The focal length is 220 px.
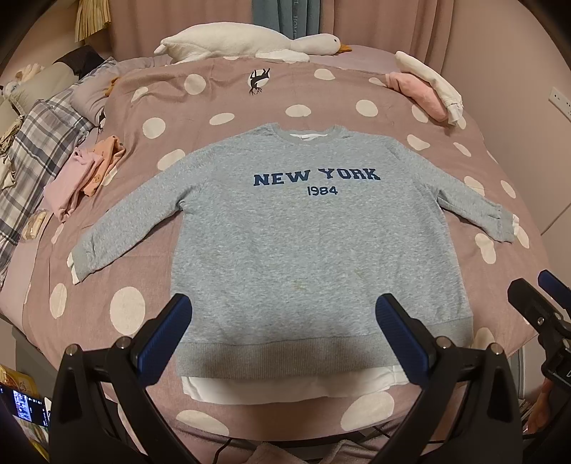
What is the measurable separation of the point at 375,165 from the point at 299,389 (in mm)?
379

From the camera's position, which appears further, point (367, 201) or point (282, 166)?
point (282, 166)

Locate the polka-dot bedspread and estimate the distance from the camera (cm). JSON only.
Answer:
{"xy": [356, 82], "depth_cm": 53.8}

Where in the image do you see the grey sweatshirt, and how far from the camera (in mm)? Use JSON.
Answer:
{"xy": [303, 232], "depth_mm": 291}

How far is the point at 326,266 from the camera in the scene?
26.0 cm

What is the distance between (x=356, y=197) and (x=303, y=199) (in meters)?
0.09

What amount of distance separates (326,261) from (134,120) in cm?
61.3

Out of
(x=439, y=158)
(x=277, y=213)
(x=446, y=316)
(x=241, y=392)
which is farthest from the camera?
(x=439, y=158)

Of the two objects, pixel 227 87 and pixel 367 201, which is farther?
pixel 227 87

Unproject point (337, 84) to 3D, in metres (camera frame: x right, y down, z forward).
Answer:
(0.152, -0.439, 0.524)

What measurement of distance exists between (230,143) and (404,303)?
40.9 centimetres

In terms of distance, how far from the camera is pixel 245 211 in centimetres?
31.0

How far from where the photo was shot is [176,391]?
0.566 ft

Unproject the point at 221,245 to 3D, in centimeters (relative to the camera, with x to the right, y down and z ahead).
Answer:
(-8.3, 1.7, 27.5)

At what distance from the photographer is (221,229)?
0.29 metres

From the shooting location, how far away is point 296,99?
523 millimetres

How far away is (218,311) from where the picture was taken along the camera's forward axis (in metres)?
0.22

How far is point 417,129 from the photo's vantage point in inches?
19.07

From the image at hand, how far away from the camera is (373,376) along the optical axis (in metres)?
0.17
